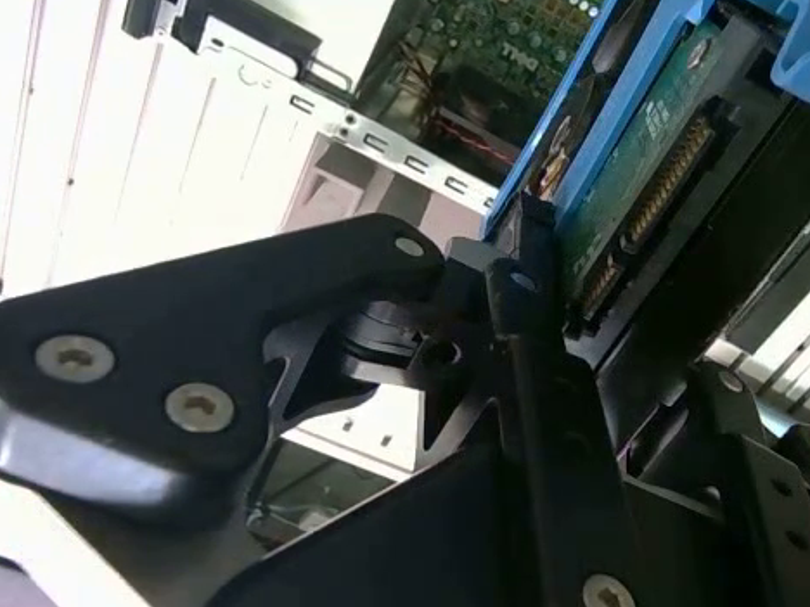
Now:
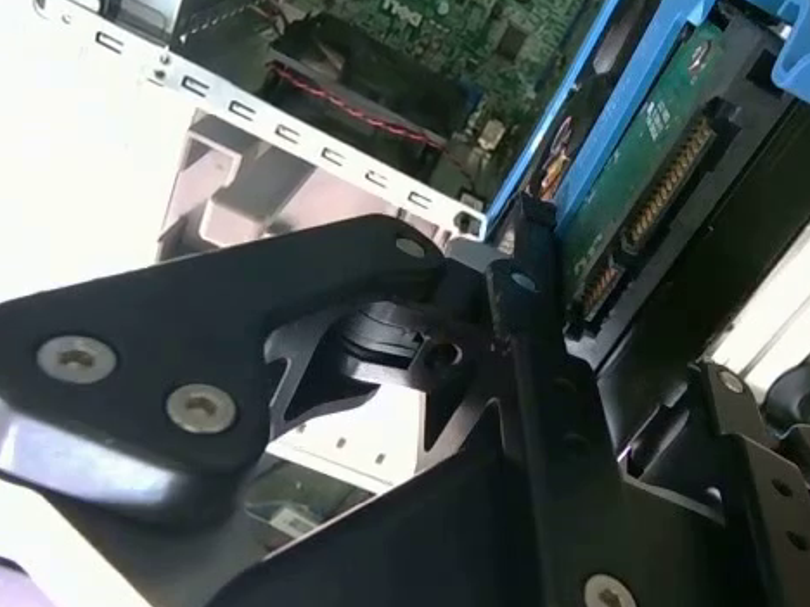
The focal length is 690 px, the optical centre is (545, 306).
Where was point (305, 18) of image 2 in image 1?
[437, 66]
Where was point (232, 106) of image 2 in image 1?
[407, 160]
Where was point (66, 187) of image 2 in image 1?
[183, 215]
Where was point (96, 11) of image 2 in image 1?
[292, 76]
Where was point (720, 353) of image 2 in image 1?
[791, 371]
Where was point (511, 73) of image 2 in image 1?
hidden
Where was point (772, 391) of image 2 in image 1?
out of view
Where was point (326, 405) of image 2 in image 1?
on the gripper
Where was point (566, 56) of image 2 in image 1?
hidden
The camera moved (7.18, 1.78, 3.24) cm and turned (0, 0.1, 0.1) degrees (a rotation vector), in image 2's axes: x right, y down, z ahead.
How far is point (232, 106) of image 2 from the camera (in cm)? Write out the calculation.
In image 1: (407, 160)
Lens distortion: small
Without the rotation = (407, 160) rotated by (0, -0.1, -0.1) degrees = (405, 160)
Disparity in x = 405 - 232 = 173 px
Pixels from centre = 405 - 545 = -140 px
Depth = (focal length · move right - pixels from centre · move ahead) / disparity = (690 · 7.18 - (-140) · 3.24) / 173 = (4954.2 - (-453.6)) / 173 = 5407.8 / 173 = 31.3 cm
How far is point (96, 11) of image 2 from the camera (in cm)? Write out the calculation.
In image 1: (292, 76)
Lens distortion: small
Without the rotation = (292, 76) rotated by (0, -0.1, -0.1) degrees = (290, 76)
Disparity in x = 290 - 96 = 194 px
Pixels from centre = 290 - 545 = -255 px
Depth = (focal length · move right - pixels from centre · move ahead) / disparity = (690 · 7.18 - (-255) · 3.24) / 194 = (4954.2 - (-826.2)) / 194 = 5780.4 / 194 = 29.8 cm
